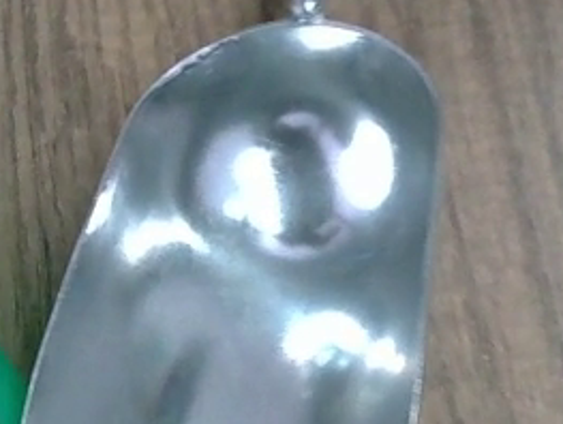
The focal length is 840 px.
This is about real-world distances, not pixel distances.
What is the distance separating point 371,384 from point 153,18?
9.6 cm

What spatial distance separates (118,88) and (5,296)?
0.051 meters

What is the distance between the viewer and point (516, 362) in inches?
6.64

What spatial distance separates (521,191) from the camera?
0.175 metres

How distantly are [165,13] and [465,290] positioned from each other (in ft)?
0.301

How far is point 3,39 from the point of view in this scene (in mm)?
199

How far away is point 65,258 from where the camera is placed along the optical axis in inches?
7.33

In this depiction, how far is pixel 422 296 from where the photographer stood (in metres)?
0.170

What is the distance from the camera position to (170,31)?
194 mm

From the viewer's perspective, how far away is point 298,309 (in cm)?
17.0

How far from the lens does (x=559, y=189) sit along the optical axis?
17.4cm

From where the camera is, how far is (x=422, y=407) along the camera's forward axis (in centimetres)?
17.0

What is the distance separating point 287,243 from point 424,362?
0.037m

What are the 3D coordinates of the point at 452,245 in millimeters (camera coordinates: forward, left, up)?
(175, -36, -7)

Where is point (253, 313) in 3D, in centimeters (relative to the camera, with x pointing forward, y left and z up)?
(17.0, 0.5, -2.0)

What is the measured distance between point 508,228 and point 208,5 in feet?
0.277

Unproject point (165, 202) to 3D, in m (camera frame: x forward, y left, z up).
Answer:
(0.178, 0.023, 0.002)

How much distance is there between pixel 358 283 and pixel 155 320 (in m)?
0.041
